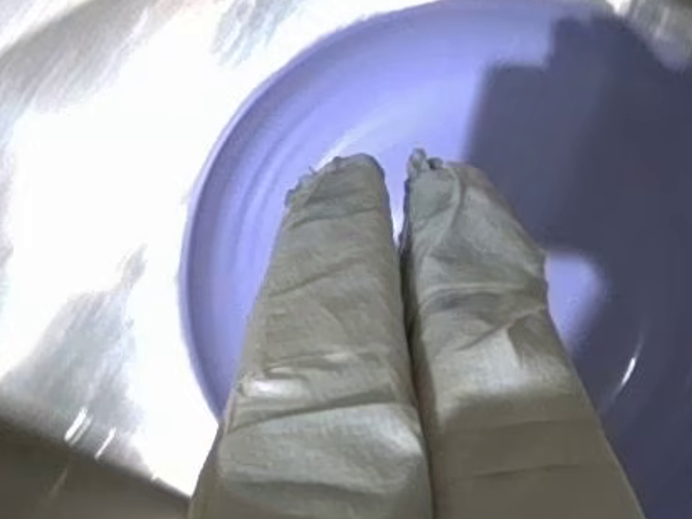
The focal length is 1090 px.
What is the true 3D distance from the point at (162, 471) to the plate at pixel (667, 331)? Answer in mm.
183mm
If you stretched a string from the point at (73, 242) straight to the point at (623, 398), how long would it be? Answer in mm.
202mm
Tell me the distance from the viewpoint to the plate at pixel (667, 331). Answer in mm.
364mm
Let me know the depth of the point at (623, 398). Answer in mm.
366mm
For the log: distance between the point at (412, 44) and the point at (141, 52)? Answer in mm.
98mm
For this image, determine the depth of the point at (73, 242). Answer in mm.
392mm
